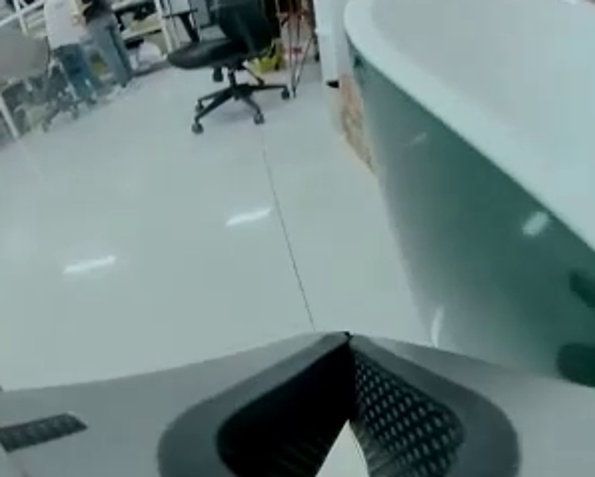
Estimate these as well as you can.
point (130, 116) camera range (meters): 2.291
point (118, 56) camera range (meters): 2.871
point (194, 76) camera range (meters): 2.900
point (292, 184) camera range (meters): 1.167
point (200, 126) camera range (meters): 1.690
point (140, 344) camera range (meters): 0.779
